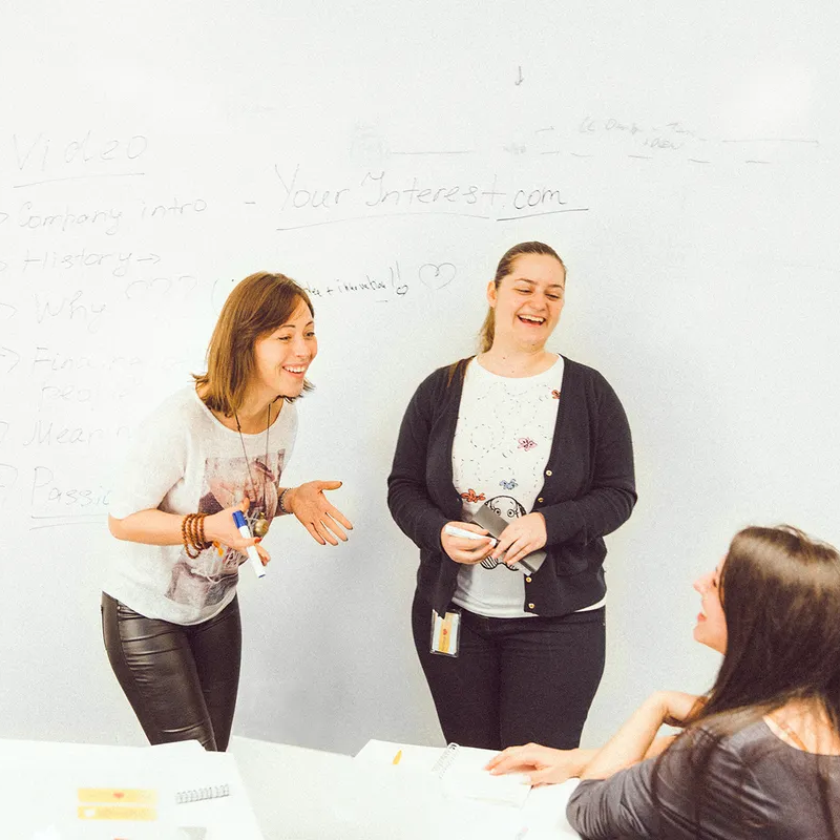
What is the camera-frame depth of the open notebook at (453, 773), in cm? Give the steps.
Opposite edges: (355, 755), (531, 785)
Physical size across the line of sight ≈ 30.3 cm
Size in the image = sqrt((531 - 355)^2 + (785 - 755)^2) = 179 px
Focal length ≈ 890 px
Distance from the camera = focal length * physical size / size in the image = 890 * 30.3 / 179 = 150.7 cm
